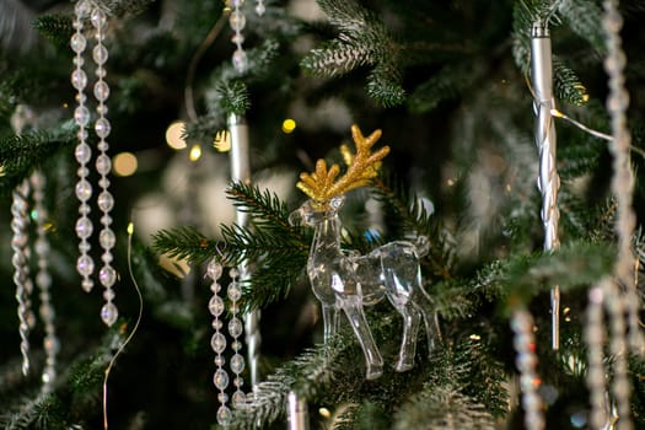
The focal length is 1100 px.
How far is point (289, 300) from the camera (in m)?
0.731
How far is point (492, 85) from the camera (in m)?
0.696
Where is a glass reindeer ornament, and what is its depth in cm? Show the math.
Pixel: (363, 270)
Edge pixels: (323, 160), (399, 371)
Size in the image = sqrt((399 - 323)^2 + (371 - 160)^2) = 224 px
True size: about 11.0 cm
Distance from the camera = focal length * true size / size in the image = 1100 * 11.0 / 224 = 54.0 cm
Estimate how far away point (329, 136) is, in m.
0.743
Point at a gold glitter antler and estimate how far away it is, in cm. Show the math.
Pixel: (351, 176)
Edge pixels: (307, 194), (388, 146)
Size in the image = sqrt((388 - 307)^2 + (194 - 146)^2) = 94 px
True size: about 4.6 cm
Distance from the camera = focal length * true size / size in the image = 1100 * 4.6 / 94 = 53.8 cm
